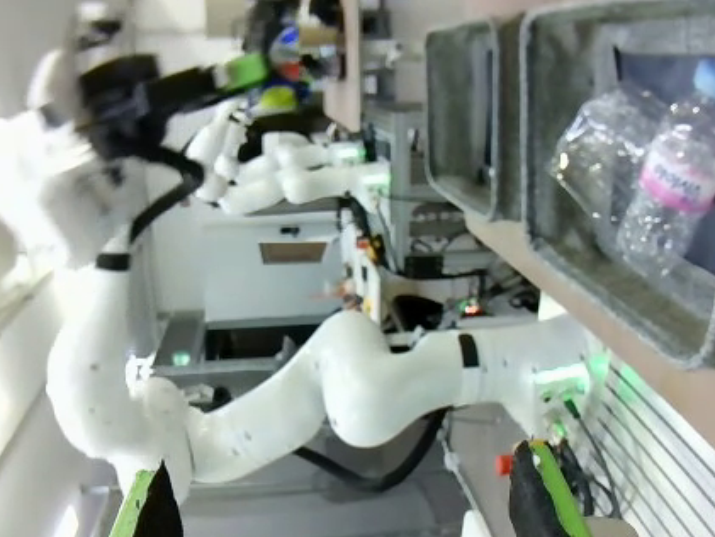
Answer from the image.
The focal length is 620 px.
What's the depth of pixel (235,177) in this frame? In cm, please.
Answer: Roughly 224.4 cm
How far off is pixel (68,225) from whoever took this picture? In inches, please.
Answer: Roughly 23.4 in
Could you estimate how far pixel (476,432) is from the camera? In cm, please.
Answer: Roughly 349.7 cm
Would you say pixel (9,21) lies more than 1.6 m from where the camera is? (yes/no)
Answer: Yes
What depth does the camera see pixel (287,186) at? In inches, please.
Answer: Roughly 84.8 in
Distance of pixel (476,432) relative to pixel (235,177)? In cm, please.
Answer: Roughly 213.3 cm
